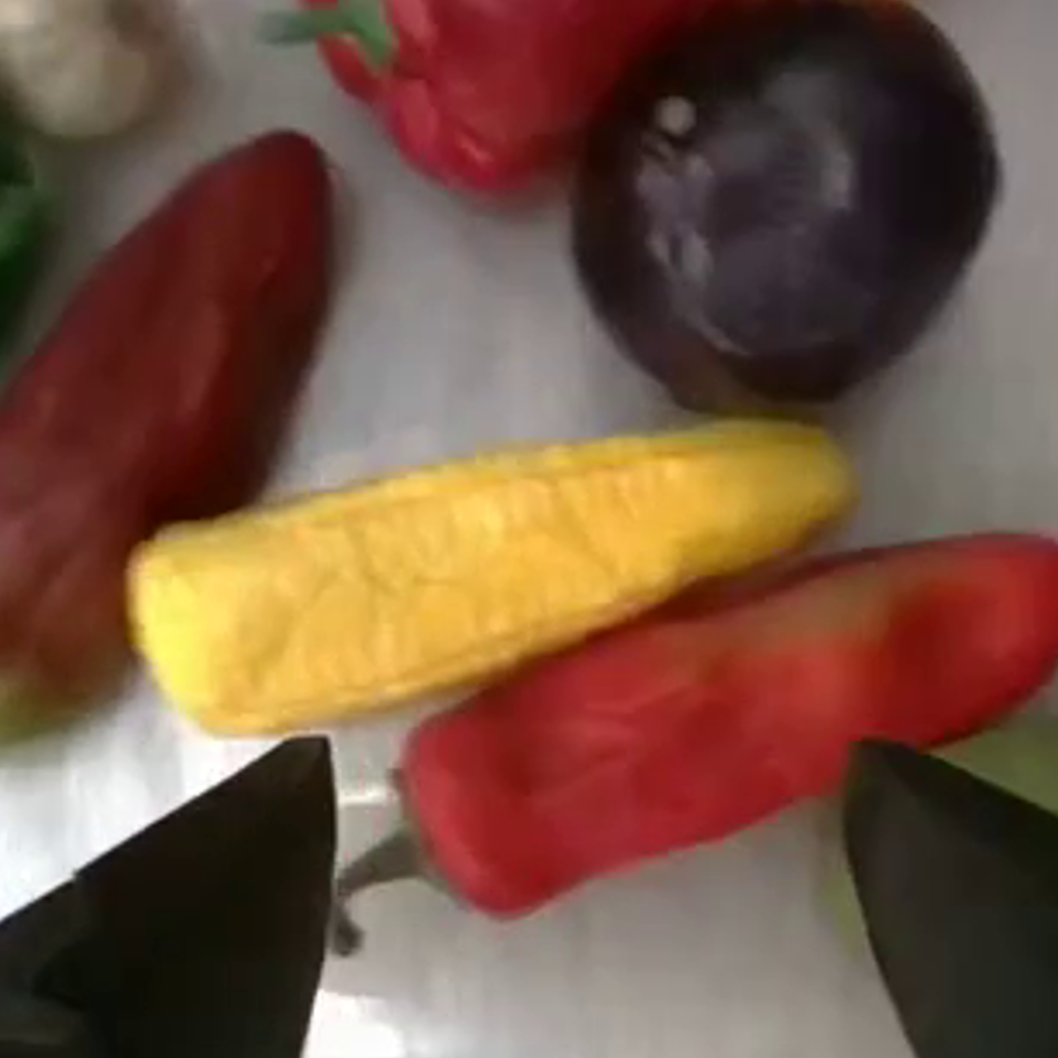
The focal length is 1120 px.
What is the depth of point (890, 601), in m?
0.167
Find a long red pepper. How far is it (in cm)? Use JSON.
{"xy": [753, 708], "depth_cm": 16.1}
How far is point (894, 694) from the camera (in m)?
0.162
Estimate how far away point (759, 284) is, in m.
0.156
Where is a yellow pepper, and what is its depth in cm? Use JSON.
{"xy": [477, 580], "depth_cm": 16.2}
